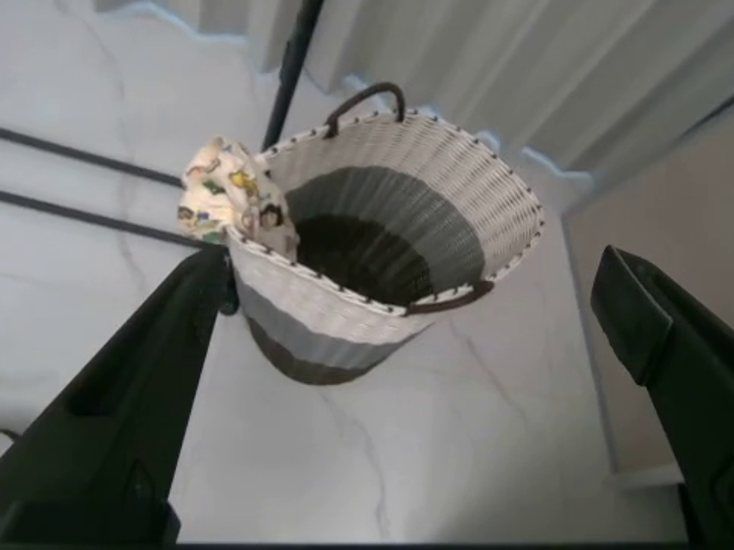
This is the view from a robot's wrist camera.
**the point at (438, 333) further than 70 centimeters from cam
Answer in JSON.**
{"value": true}

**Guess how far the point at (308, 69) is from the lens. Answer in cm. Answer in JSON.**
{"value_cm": 138.4}

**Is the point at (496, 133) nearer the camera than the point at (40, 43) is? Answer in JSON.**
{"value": false}

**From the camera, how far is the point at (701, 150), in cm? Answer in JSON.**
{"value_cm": 119.1}

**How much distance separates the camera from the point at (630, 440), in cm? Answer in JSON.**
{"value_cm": 116.0}

